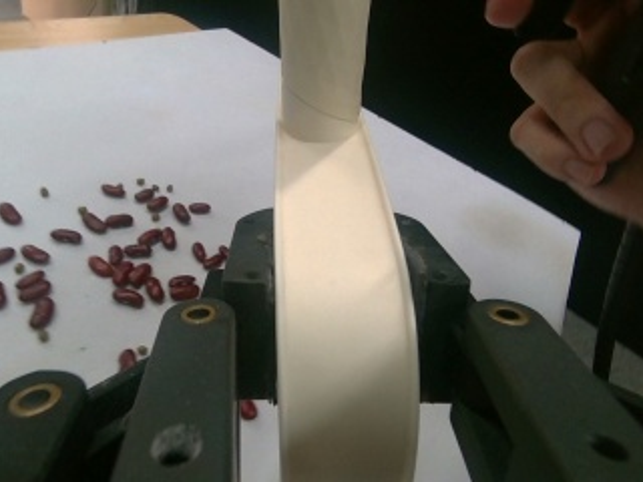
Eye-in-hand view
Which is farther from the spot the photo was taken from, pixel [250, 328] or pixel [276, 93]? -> pixel [276, 93]
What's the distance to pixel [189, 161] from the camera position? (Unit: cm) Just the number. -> 33
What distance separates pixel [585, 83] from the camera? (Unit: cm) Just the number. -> 18
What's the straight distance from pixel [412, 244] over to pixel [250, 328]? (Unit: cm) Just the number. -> 4
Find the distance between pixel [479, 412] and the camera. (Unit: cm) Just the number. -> 8
